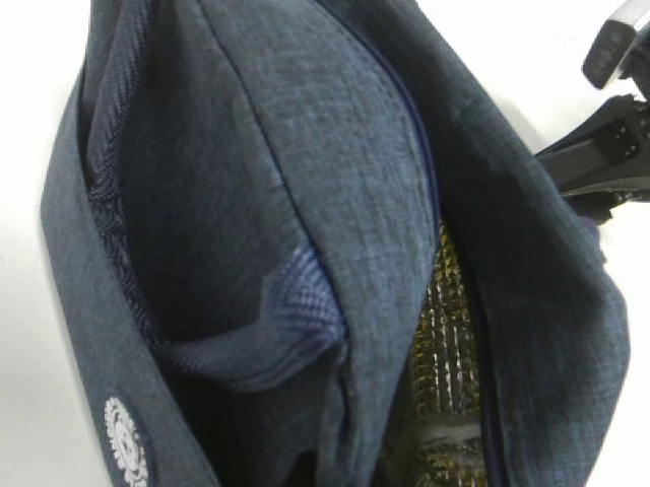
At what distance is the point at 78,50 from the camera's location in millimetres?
353

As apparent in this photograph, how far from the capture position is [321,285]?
10.2 cm

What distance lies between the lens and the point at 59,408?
0.769 feet

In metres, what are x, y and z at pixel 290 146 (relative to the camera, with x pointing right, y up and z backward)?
(-0.008, 0.018, -0.110)

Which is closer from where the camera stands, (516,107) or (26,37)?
(26,37)

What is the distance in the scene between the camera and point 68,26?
361 millimetres

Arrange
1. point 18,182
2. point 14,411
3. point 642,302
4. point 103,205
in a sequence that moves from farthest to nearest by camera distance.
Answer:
1. point 642,302
2. point 18,182
3. point 14,411
4. point 103,205

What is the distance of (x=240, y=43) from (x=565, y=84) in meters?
0.50

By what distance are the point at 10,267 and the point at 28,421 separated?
0.263 ft

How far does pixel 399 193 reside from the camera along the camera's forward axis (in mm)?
118

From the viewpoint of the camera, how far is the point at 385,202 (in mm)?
115

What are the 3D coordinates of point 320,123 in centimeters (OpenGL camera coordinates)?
(-0.1, 2.4, -11.4)

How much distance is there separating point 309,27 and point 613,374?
0.12 m

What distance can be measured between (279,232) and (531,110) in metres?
0.45

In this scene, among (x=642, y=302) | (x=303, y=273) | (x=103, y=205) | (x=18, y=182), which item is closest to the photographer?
(x=303, y=273)

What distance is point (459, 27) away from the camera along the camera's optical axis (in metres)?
0.52

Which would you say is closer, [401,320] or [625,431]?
[401,320]

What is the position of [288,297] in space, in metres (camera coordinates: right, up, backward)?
(-0.007, -0.014, -0.102)

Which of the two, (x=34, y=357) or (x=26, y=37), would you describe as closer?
(x=34, y=357)

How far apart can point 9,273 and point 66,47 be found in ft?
0.58

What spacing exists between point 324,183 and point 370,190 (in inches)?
0.45

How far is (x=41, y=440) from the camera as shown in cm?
22.6

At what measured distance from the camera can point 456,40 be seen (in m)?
0.51
